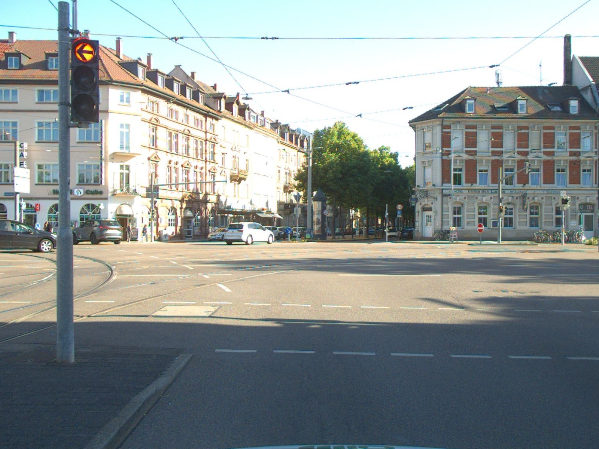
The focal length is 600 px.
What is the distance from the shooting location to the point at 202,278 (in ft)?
49.4

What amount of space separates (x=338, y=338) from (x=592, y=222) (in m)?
57.1

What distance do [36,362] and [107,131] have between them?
54578mm

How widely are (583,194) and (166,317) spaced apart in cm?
5665

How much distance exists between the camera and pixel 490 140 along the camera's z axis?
57527 mm

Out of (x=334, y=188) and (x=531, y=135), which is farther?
(x=334, y=188)

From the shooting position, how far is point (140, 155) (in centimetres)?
5853

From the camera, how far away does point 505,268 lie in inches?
758

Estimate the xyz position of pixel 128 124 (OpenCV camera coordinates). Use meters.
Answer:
(-16.41, -9.21, 58.52)

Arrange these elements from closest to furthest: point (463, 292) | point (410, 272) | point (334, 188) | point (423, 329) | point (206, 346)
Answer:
point (206, 346), point (423, 329), point (463, 292), point (410, 272), point (334, 188)

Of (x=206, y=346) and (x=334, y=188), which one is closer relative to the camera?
(x=206, y=346)

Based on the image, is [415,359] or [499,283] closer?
[415,359]

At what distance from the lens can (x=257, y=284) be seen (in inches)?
544

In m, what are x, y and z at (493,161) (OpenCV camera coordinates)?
(18.68, -5.81, 57.54)

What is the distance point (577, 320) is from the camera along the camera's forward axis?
963 cm

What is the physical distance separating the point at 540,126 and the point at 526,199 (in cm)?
682

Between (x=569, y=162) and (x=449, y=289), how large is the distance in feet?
164

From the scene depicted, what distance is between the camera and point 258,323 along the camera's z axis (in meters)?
8.80

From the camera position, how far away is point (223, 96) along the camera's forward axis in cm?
7755

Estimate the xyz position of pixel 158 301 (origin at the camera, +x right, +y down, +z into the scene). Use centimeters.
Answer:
(-255, 132, 1103)

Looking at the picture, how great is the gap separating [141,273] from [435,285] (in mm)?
7983

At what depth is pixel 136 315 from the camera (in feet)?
30.6

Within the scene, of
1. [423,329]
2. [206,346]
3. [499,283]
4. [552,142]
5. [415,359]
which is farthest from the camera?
[552,142]
